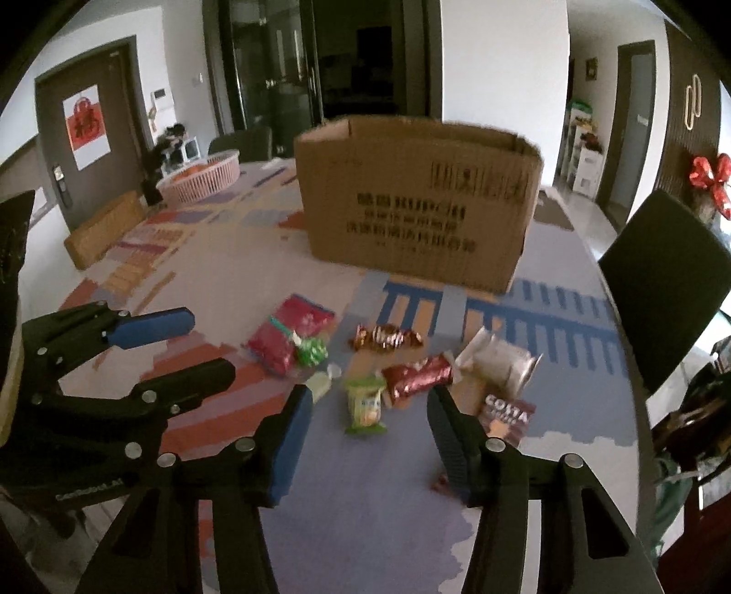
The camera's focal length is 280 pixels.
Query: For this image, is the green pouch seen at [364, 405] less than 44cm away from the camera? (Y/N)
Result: Y
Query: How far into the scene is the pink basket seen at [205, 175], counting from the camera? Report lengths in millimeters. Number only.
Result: 545
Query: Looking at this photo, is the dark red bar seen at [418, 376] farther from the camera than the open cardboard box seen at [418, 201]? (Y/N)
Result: N
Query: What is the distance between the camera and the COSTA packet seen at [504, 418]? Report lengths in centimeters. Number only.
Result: 18.3
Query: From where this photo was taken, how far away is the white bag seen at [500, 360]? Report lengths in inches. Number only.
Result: 7.8
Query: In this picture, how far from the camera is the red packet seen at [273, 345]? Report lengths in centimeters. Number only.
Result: 23.4
